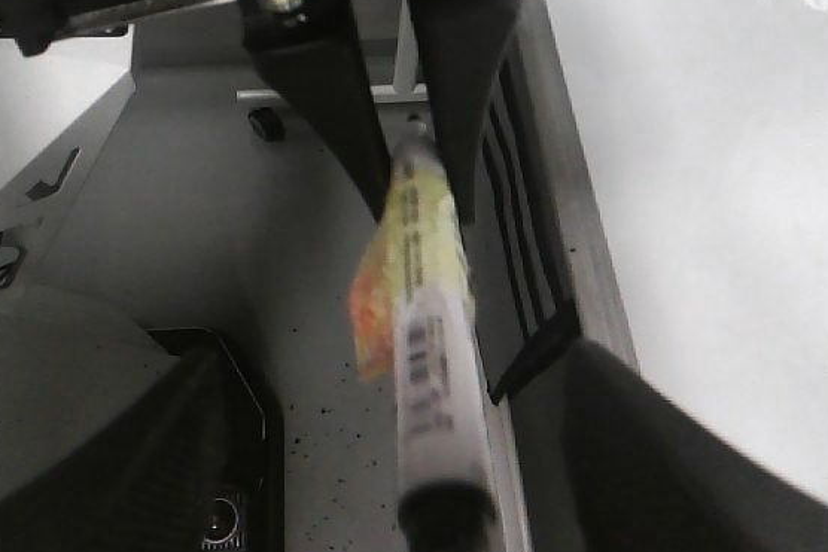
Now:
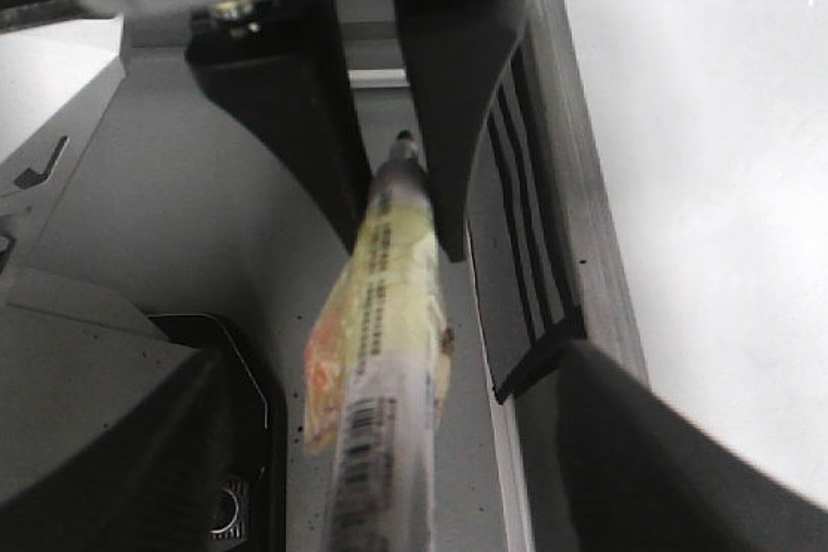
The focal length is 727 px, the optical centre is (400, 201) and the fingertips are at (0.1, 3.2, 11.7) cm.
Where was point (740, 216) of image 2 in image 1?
[714, 201]
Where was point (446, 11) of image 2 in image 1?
out of view
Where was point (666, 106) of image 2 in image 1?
[643, 102]
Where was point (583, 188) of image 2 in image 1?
[570, 180]
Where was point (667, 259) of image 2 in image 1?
[650, 245]
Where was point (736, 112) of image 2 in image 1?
[707, 106]
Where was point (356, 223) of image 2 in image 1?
[384, 190]
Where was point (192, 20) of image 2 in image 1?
[243, 17]
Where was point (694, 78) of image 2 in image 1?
[668, 76]
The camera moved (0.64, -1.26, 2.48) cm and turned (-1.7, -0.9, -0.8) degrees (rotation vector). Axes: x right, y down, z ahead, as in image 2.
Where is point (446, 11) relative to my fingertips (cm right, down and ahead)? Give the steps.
Match in image 1: out of view, so can't triangulate
Depth by eye: about 11.8 cm
Right of the camera = (x - centre x) * depth / focal length = (446 - 400) * 11.8 / 727 = 0.7 cm
Down from the camera = (y - centre y) * depth / focal length = (11 - 201) * 11.8 / 727 = -3.1 cm
From the fingertips = (right, down, depth) - fingertips = (0.7, -3.1, 11.8) - (0.1, 3.2, 11.7) = (0.6, -6.3, 0.1) cm
Would the fingertips close on that exact spot? no
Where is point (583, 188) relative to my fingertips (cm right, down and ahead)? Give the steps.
Match in image 1: (570, 180)
Lens distortion: small
Without the rotation = (570, 180) rotated by (1.7, 0.9, 0.8) degrees = (583, 161)
Shift in y = 161 - 188 = -27 px
Pixels from centre = 161 - 201 = -40 px
Depth = (focal length * move down - pixels from centre * move ahead) / shift = (727 * (-1.26) - (-40) * 2.48) / (-27) = (-916.02 - (-99.2)) / (-27) = -816.82 / (-27) = 30.3 cm
Right of the camera = (x - centre x) * depth / focal length = (583 - 400) * 30.3 / 727 = 7.6 cm
Down from the camera = (y - centre y) * depth / focal length = (188 - 201) * 30.3 / 727 = -0.5 cm
From the fingertips = (right, down, depth) - fingertips = (7.6, -0.5, 30.3) - (0.1, 3.2, 11.7) = (7.5, -3.7, 18.6) cm
Would the fingertips close on that exact spot? no
